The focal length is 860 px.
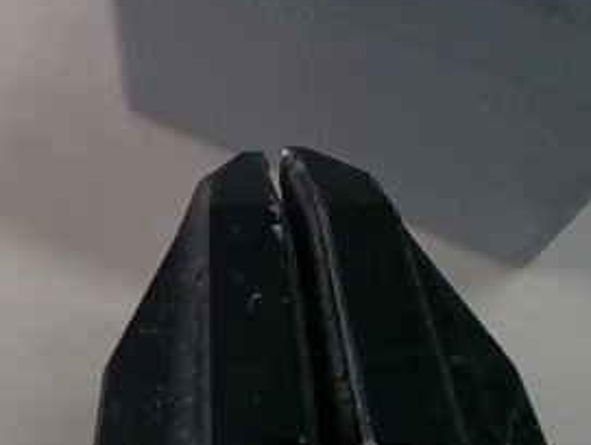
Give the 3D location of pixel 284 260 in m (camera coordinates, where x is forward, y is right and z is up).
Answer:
(0.074, -0.001, -0.003)

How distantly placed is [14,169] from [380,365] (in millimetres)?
90

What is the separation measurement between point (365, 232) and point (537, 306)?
66 mm

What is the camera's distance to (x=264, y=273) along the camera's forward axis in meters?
0.07

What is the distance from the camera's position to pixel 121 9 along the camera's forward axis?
117 millimetres

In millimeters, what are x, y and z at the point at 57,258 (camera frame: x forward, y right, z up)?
(129, -36, -6)

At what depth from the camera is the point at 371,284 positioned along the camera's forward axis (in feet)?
0.23

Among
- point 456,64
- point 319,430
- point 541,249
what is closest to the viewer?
point 319,430

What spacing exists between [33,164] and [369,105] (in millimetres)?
56

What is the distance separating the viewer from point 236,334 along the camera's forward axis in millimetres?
65

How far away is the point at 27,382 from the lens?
0.12 meters

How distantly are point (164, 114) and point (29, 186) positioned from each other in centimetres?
2.5

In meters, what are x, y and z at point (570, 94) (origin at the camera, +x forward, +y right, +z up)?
(0.103, 0.032, 0.015)

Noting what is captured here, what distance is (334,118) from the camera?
123 mm

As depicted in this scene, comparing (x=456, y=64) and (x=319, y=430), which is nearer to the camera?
(x=319, y=430)

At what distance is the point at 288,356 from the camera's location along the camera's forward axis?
6.4 centimetres

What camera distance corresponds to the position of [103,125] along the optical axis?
14.0 centimetres

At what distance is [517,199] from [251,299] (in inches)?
2.60

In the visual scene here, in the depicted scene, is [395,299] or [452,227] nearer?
[395,299]

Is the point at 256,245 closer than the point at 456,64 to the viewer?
Yes

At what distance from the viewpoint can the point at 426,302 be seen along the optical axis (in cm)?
7.1

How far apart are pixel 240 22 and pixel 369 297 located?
55 millimetres

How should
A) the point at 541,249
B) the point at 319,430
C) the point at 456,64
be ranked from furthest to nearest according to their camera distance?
the point at 541,249
the point at 456,64
the point at 319,430
